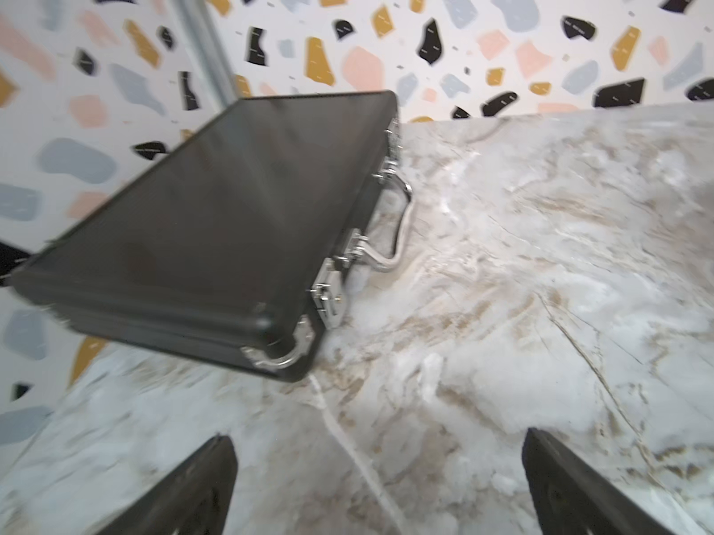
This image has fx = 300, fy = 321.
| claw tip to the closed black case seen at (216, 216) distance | 7 in. |
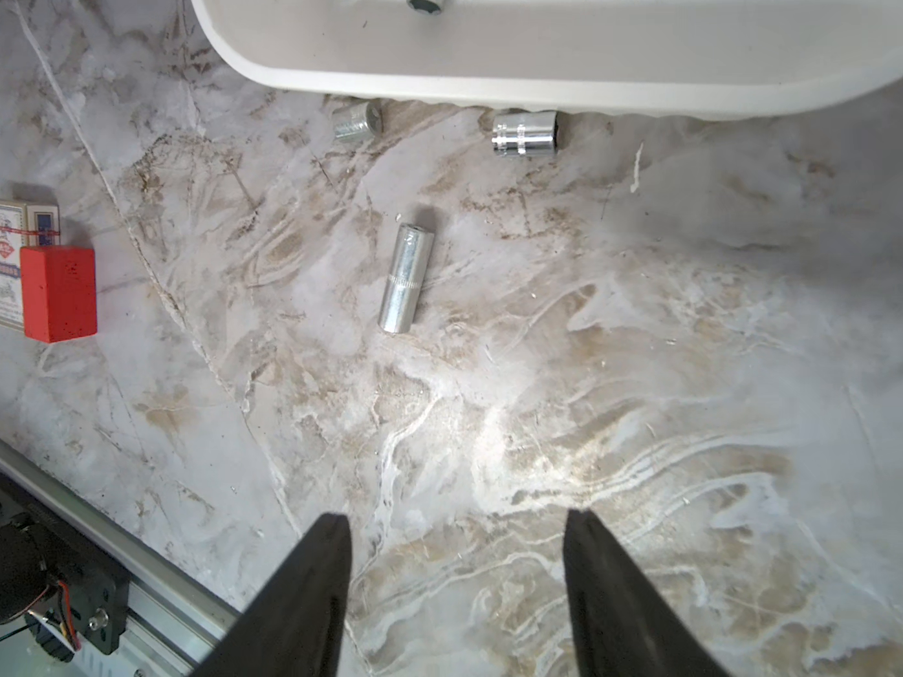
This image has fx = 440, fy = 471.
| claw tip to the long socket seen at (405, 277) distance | 5 in. |
